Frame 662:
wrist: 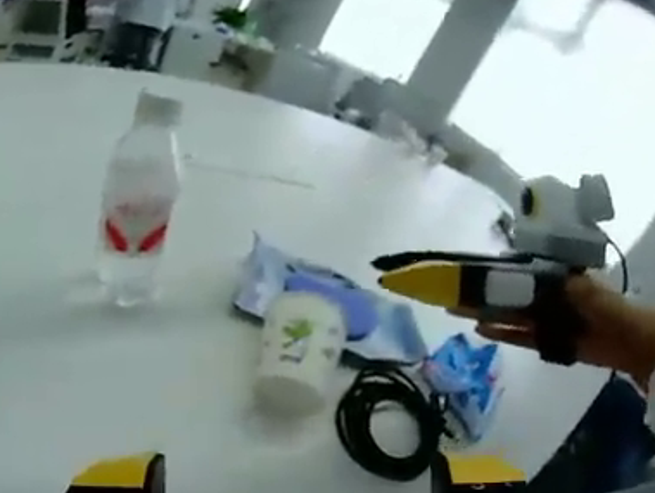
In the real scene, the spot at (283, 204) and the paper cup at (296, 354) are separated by 0.3m, point to point.
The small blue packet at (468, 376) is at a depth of 0.4m.
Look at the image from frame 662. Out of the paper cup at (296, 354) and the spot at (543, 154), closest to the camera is the paper cup at (296, 354).
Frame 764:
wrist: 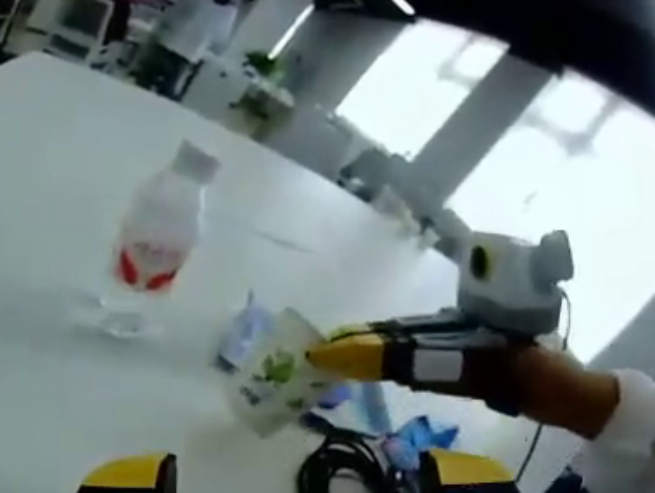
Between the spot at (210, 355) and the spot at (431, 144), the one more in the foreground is the spot at (210, 355).
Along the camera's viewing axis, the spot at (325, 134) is 2.3m out.
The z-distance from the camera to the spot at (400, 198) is 2.4m.
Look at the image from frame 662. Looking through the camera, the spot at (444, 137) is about 2.7m away.
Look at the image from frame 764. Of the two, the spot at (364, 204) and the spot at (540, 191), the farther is the spot at (540, 191).
